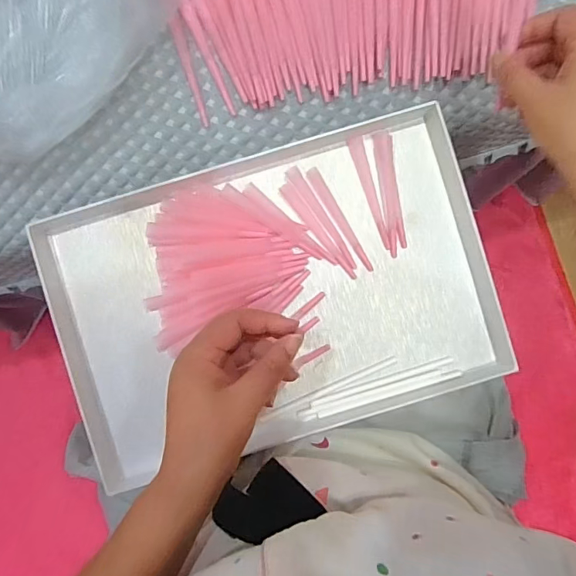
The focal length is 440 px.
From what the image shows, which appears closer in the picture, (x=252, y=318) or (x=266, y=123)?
(x=252, y=318)

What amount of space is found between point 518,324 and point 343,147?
682mm

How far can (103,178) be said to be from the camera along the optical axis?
0.440 m

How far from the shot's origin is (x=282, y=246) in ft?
1.338

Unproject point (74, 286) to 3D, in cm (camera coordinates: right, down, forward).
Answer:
(-19.9, -0.2, 41.6)

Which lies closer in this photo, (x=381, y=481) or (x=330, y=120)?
(x=381, y=481)

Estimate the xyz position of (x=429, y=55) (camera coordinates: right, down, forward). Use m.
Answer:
(0.138, -0.226, 0.433)

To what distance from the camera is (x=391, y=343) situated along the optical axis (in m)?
0.420

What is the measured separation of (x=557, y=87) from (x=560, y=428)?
0.790 metres

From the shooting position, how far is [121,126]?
43.2cm

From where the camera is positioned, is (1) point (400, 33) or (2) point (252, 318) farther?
(1) point (400, 33)

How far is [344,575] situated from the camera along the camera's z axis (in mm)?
226

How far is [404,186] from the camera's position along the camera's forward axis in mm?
417

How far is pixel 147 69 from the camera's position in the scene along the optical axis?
17.02 inches

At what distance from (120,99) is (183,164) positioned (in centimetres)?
8.6

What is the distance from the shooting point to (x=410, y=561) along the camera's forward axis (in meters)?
0.232

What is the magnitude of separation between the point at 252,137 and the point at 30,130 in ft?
0.640

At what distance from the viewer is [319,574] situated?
0.226 metres

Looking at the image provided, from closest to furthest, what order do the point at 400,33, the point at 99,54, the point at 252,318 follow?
the point at 252,318
the point at 99,54
the point at 400,33

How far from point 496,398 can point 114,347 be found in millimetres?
370

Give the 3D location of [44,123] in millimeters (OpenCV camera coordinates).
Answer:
(-209, -141, 381)

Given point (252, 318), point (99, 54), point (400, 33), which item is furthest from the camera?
point (400, 33)

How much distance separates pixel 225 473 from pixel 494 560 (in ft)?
0.537
